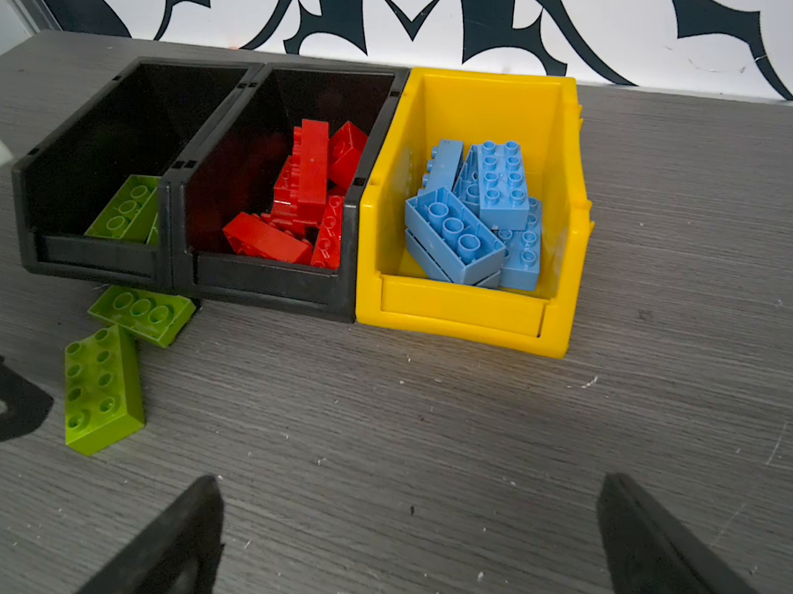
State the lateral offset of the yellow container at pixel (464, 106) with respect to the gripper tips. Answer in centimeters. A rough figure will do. Right: 4cm
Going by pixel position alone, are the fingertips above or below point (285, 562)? Above
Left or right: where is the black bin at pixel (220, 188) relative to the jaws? Left
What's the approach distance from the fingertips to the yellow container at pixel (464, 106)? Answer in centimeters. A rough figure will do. 27cm
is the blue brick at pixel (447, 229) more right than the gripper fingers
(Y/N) Y
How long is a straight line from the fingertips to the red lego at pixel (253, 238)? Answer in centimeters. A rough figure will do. 23cm
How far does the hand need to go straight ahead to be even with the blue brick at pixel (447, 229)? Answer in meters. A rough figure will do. 0.18m
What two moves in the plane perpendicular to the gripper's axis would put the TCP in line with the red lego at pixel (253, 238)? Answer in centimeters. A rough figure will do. Left: 11cm / down: 3cm
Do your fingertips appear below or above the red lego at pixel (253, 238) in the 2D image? Below
